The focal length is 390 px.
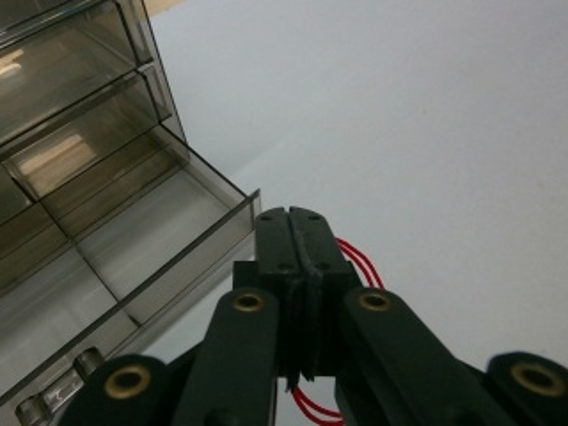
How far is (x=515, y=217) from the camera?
0.680 ft

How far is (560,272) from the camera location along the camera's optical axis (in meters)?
0.190

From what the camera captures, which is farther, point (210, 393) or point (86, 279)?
point (86, 279)

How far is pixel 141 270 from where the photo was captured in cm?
19.0

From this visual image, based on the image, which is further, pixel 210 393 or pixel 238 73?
pixel 238 73

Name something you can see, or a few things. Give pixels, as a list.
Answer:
- red wire [359, 261]

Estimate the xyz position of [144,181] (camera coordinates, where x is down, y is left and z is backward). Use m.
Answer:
(-0.018, 0.081, -0.219)

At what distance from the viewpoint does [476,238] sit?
0.658 ft

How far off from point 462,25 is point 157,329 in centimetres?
31.2

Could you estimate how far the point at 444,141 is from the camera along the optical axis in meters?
0.239

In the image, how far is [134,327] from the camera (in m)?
0.167

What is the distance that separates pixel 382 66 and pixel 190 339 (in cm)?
22.7

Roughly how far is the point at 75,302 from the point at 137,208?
5.9 cm

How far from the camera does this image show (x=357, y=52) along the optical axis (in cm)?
29.2

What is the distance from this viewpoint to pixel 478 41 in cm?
29.7

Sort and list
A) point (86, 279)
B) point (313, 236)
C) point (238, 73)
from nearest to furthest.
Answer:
point (313, 236)
point (86, 279)
point (238, 73)

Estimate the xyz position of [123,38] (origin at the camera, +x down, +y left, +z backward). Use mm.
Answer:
(-74, 68, -157)

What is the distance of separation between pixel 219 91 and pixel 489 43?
202mm
